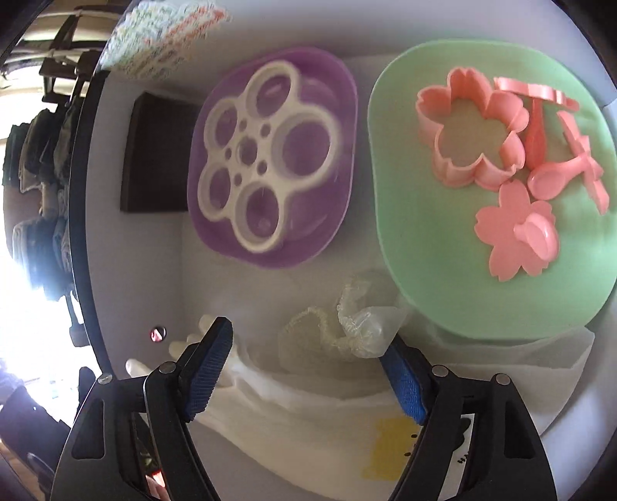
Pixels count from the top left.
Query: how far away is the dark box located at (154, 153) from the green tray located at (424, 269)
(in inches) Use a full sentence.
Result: Measured point to point, the green tray located at (424, 269) and the dark box located at (154, 153) are 7.3 inches apart.
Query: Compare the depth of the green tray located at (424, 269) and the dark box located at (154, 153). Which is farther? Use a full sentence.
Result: Of the two, the green tray located at (424, 269) and the dark box located at (154, 153), the farther is the dark box.
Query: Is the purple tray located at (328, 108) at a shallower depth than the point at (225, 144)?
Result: yes
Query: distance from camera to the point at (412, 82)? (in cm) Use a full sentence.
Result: The depth of the point at (412, 82) is 6.9 centimetres.
